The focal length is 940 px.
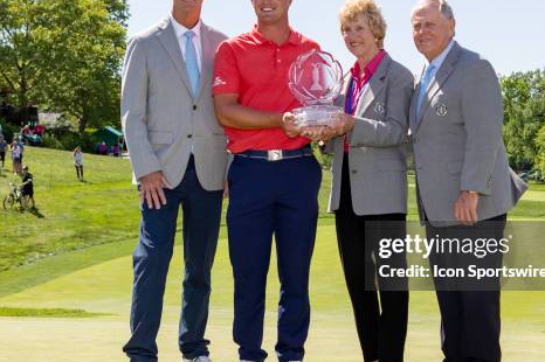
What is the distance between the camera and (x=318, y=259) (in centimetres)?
2280

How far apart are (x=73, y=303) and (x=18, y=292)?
11.1 ft

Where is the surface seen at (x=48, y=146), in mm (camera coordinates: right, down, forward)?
(-15685, -2419, 66238)

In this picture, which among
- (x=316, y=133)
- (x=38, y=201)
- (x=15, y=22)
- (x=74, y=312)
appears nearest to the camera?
(x=316, y=133)

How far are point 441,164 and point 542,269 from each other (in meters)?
15.8

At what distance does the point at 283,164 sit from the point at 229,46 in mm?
754

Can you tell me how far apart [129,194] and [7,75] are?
36133mm

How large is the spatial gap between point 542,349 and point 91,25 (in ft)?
240

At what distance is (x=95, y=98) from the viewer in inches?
2937

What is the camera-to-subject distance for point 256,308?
5634 millimetres

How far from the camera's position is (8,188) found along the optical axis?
40.7m

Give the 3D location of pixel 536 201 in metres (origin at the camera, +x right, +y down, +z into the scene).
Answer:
(15.87, 1.23, 56.03)

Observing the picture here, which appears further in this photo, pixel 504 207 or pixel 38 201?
pixel 38 201

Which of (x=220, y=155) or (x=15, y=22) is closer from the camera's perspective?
(x=220, y=155)

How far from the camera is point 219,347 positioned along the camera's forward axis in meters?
7.15

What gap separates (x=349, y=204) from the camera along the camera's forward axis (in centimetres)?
547

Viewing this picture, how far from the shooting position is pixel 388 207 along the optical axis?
5362mm

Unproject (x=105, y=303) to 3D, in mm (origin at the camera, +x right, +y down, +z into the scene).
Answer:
(-3006, 2206, 17046)

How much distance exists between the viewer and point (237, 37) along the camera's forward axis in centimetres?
550

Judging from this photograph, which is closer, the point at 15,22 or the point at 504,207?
the point at 504,207

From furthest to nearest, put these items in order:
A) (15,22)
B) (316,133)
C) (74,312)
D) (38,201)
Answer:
(15,22) → (38,201) → (74,312) → (316,133)

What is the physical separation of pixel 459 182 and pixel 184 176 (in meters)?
1.60

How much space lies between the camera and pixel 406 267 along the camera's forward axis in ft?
18.0
